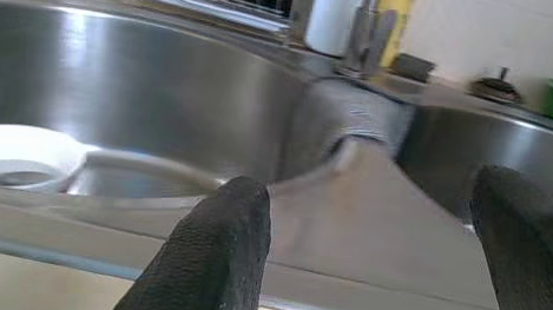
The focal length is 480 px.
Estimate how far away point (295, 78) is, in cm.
49.4
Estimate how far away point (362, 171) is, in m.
0.307
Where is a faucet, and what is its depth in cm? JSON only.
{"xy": [374, 26], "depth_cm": 51.7}
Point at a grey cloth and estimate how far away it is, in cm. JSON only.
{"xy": [335, 111], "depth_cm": 40.7}
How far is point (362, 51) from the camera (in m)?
0.502
